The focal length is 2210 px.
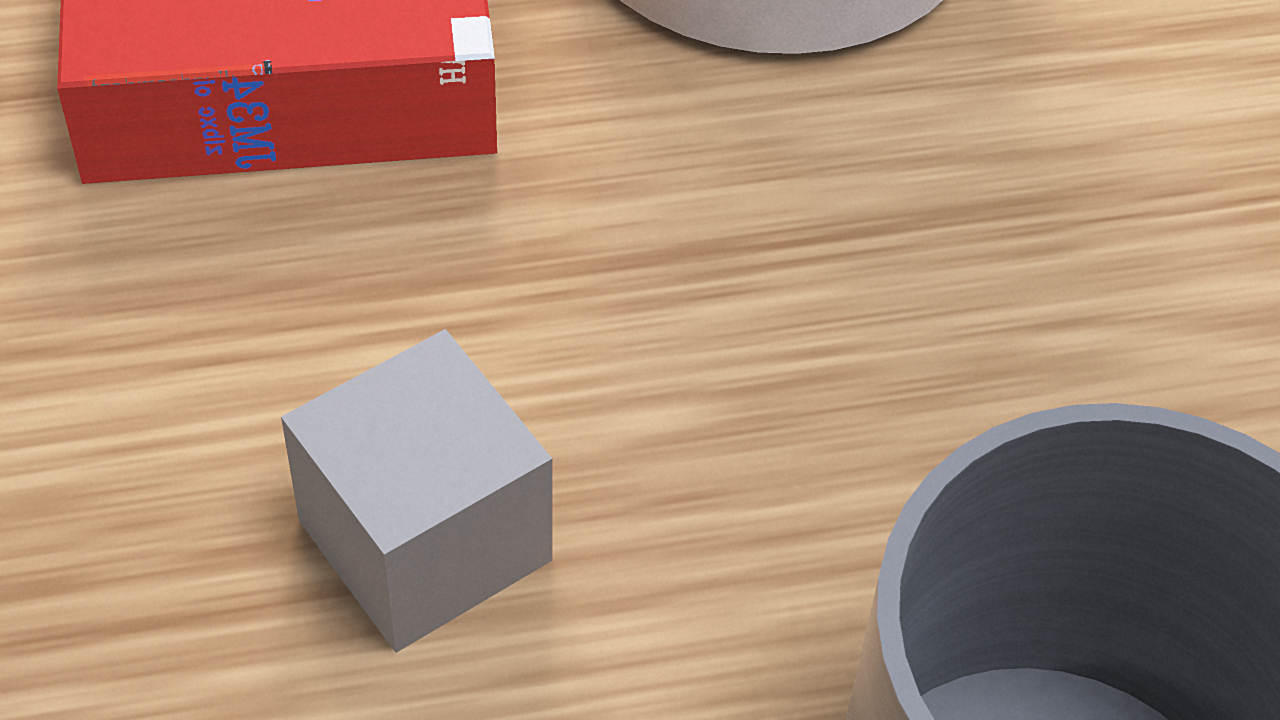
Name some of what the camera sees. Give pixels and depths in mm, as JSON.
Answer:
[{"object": "cube", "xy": [421, 488], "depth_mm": 362}]

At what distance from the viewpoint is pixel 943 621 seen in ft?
1.16

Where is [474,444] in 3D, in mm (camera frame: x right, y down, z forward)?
(-28, 14, 368)

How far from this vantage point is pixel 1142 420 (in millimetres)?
319

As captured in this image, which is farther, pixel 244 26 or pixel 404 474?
pixel 244 26

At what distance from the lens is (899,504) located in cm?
40.2

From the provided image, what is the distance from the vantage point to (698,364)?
1.376ft

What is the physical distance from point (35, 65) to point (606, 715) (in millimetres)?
191

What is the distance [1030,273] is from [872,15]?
0.07 m

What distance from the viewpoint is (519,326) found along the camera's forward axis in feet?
1.39

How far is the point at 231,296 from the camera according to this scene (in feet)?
1.40

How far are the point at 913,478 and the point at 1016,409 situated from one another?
0.085ft

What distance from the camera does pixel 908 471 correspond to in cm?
40.7

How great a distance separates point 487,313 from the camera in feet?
1.40

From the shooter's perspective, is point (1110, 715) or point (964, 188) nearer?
point (1110, 715)

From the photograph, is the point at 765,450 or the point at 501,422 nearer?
the point at 501,422

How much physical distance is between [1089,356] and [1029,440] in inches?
4.33

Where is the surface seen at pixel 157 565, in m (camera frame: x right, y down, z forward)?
(-0.085, 0.036, 0.390)
